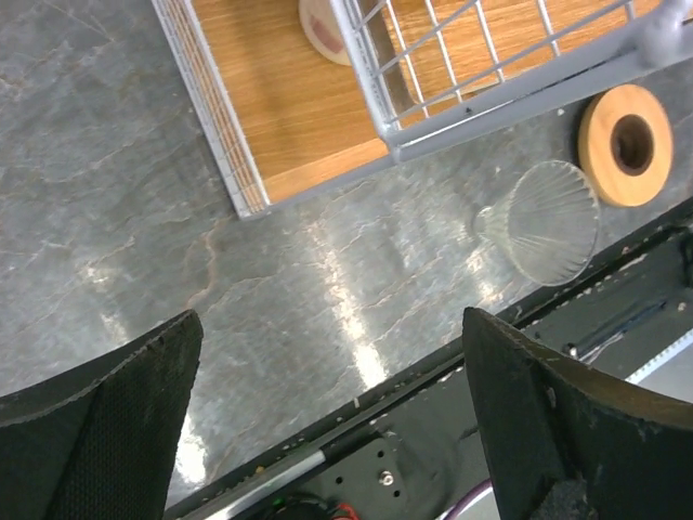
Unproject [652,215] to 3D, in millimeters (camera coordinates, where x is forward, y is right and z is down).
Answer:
(523, 340, -50)

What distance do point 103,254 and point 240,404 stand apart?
0.485 ft

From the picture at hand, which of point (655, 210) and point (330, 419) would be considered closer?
point (330, 419)

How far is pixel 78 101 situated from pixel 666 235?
593 millimetres

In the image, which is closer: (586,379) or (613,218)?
(586,379)

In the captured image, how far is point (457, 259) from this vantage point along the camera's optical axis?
0.424m

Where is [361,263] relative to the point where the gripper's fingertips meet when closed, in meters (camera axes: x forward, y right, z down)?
(0.238, 0.016, -0.016)

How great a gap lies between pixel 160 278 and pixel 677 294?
1.805ft

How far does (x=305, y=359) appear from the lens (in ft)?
1.221

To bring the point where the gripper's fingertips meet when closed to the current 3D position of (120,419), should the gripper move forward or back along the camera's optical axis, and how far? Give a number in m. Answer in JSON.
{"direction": "back", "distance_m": 0.058}

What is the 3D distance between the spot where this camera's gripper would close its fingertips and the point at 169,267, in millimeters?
219

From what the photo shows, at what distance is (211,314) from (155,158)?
4.65 inches

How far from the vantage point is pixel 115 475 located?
89 mm

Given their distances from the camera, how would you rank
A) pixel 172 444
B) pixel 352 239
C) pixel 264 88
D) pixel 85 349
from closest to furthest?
pixel 172 444 < pixel 85 349 < pixel 264 88 < pixel 352 239

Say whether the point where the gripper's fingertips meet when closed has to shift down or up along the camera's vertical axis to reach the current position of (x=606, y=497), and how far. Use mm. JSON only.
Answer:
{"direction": "down", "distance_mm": 17}

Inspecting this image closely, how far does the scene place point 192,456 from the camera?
0.340 meters

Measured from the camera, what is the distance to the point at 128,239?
12.57 inches

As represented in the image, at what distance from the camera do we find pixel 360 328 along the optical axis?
0.389 m

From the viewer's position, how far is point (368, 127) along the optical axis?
1.229 ft

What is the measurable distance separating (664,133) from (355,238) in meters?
0.355

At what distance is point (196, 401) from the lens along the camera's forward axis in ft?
1.117

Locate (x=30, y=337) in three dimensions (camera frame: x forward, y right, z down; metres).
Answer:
(0.299, -0.207, 0.051)

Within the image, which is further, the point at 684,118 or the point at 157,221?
the point at 684,118

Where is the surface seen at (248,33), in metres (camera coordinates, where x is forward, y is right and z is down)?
(0.336, -0.071, -0.164)

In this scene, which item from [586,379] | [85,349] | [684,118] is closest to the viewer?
[586,379]

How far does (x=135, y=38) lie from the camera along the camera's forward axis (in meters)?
0.317

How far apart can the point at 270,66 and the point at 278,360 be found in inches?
8.71
